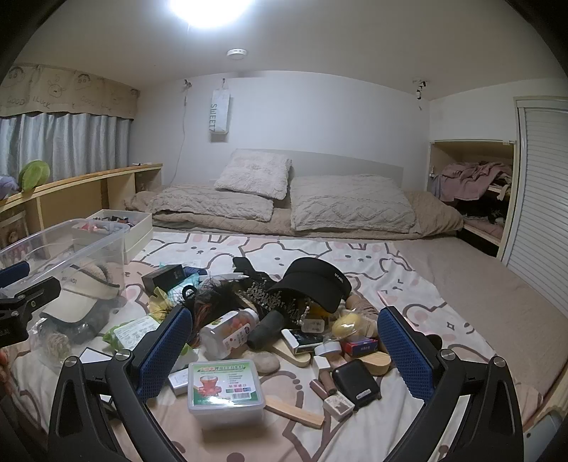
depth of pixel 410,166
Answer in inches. 52.7 inches.
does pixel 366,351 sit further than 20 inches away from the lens No.
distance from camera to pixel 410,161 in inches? 52.2 inches.
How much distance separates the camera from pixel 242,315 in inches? 15.7 inches.
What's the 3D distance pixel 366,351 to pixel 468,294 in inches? 19.0 inches.
